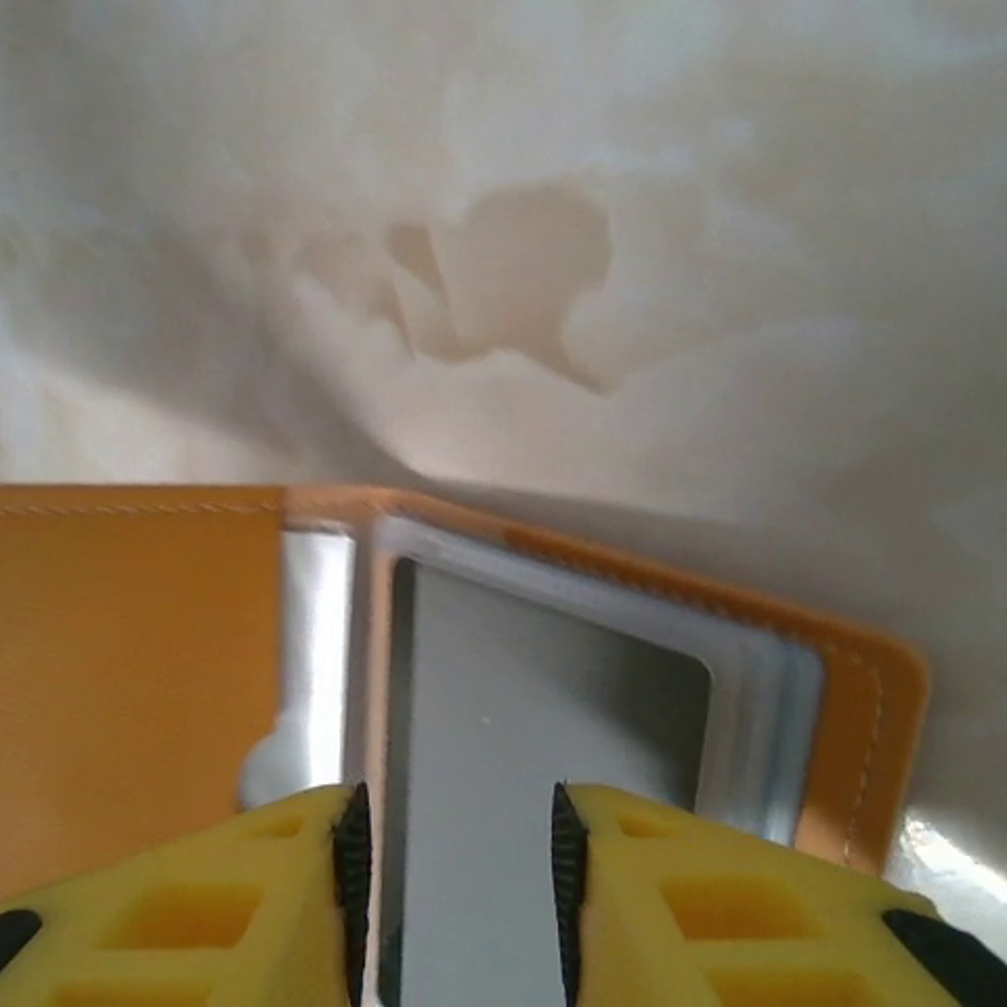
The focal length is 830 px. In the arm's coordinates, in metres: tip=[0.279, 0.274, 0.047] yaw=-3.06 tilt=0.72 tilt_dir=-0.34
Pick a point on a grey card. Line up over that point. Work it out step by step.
Grey card: at (521, 693)
Where the gripper would land: (601, 726)
Error right in the picture ≈ -0.013 m
Error up in the picture ≈ 0.001 m
Picture right, in the arm's axes = (cos(yaw), sin(yaw)) = (cos(-3.06), sin(-3.06)) = (-0.997, -0.082)
Picture up, in the arm's axes = (-sin(yaw), cos(yaw)) = (0.082, -0.997)
Move = error right × picture right + error up × picture up = -0.013 × (-0.997, -0.082) + 0.001 × (0.082, -0.997) = (0.013, 0.000) m
New position = tip + move = (0.279, 0.274) + (0.013, 0.000) = (0.292, 0.274) m
Length of the move = √(0.013² + 0.000²) = 0.013 m
Lined up to begin with (within 0.02 m)? 0.013 < 0.02, so yes
